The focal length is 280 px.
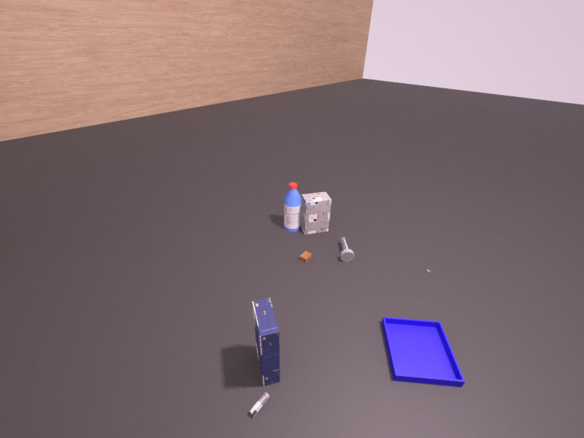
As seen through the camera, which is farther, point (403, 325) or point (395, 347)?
point (403, 325)

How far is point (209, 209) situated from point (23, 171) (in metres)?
1.190

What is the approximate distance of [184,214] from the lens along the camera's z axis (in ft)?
4.042

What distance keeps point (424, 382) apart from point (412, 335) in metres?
0.124

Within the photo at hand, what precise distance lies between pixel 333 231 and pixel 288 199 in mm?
235

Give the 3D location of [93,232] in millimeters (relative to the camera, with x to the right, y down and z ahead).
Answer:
(-793, 54, 1115)

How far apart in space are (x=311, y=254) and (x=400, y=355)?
41.8 centimetres

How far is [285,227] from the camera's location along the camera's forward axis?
45.02 inches

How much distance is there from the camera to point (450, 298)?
0.866m

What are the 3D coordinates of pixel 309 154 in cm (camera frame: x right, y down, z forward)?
(12.0, -43.2, 187.0)

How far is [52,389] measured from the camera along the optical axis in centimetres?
62.9

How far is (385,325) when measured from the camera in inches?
29.63

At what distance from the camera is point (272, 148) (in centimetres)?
195.2

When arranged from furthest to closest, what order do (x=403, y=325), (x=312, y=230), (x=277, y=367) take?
1. (x=312, y=230)
2. (x=403, y=325)
3. (x=277, y=367)

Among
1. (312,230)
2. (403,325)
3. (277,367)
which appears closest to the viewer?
(277,367)

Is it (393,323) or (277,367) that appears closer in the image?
(277,367)

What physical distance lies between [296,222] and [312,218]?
68 millimetres

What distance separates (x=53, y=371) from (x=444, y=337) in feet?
3.167

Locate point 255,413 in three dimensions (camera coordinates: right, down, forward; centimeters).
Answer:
(-7.6, 41.0, 58.9)

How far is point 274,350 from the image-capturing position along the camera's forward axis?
0.573 meters

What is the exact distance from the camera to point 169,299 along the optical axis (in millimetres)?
844

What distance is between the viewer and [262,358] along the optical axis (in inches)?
22.72
